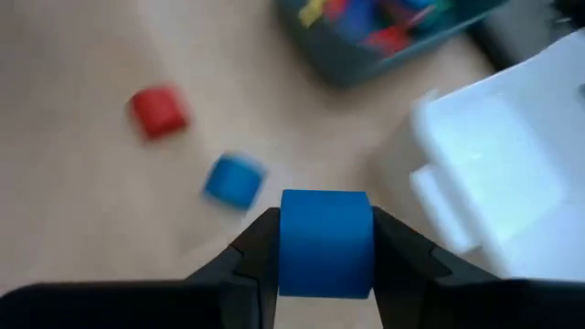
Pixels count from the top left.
With respect to the picture, does the red block at (157,105) head down or up to reach the small blue block at (234,181)?
down

Is the small blue block at (234,181) too wide for the jaws at an opening of 8 cm?
no

Is the red block at (157,105) less than 1 cm wide?
no

To get the red block at (157,105) to the horizontal middle of the wrist-camera image, which way does it need to be moved sideways?
right

